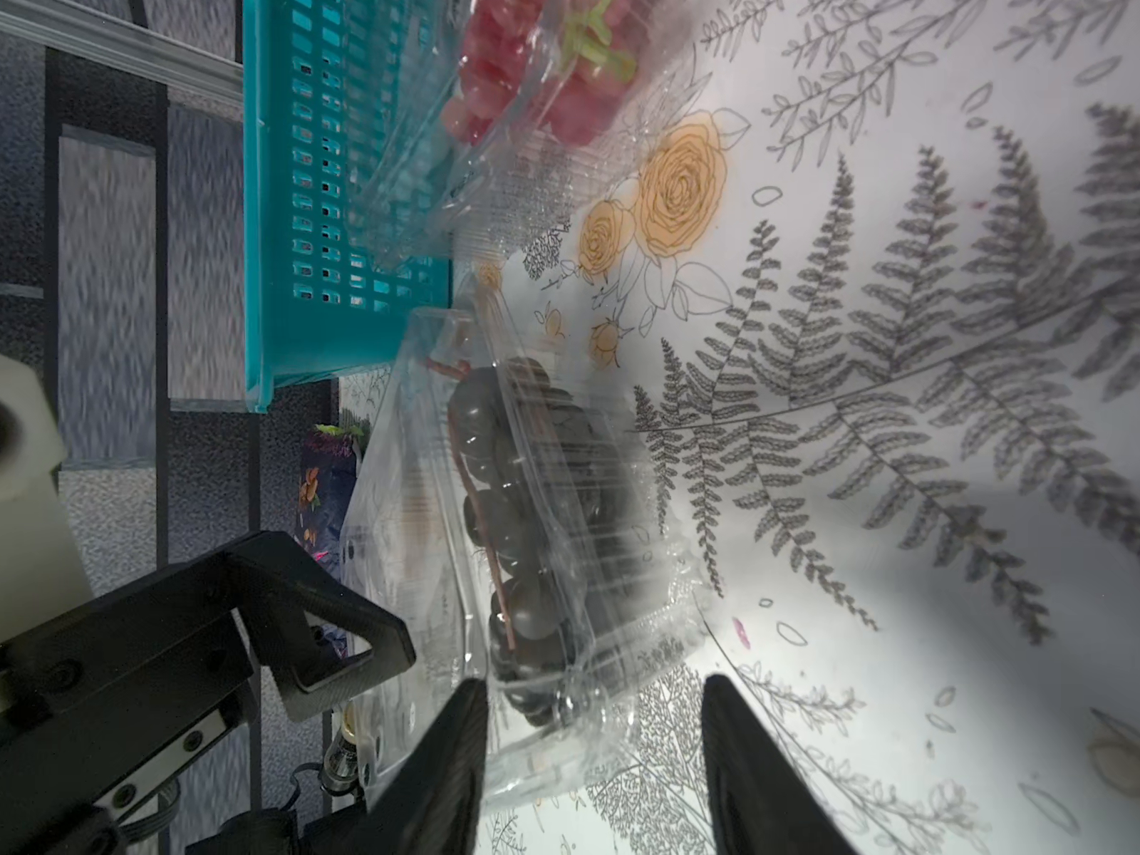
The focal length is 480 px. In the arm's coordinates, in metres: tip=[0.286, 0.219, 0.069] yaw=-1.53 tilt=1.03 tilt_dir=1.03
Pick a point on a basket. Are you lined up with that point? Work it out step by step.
Basket: pixel (328, 310)
Going straight down, the gripper lands at: (771, 636)
Error right in the picture ≈ -0.210 m
Error up in the picture ≈ 0.115 m
Picture right, in the arm's axes = (cos(yaw), sin(yaw)) = (cos(-1.53), sin(-1.53)) = (0.041, -0.999)
Picture up, in the arm's axes = (-sin(yaw), cos(yaw)) = (0.999, 0.041)
Move = error right × picture right + error up × picture up = -0.210 × (0.041, -0.999) + 0.115 × (0.999, 0.041) = (0.106, 0.215) m
New position = tip + move = (0.286, 0.219) + (0.106, 0.215) = (0.392, 0.434) m
Distance to move = √(0.106² + 0.215²) = 0.240 m
Lined up (within 0.02 m)? 0.240 ≥ 0.02, so no
